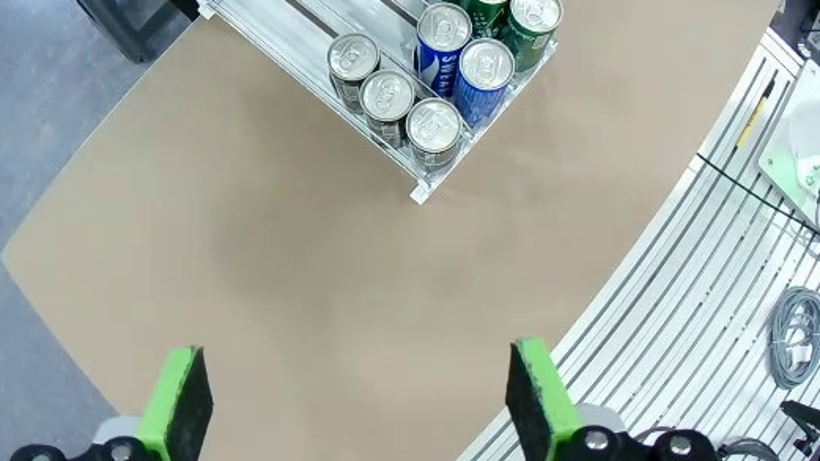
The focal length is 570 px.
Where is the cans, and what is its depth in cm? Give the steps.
Position in the image: (443, 55)
Endpoints: (417, 39), (458, 54)
Span in pixels = √((458 − 417)² + (54 − 39)²) = 44 px
Real span ≈ 4.1 cm
Distance = focal length × real span / span in pixels = 570 × 4.1 / 44 = 53.1 cm
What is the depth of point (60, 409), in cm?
145.4
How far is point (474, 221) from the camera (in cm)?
62.1
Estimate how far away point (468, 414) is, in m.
0.582
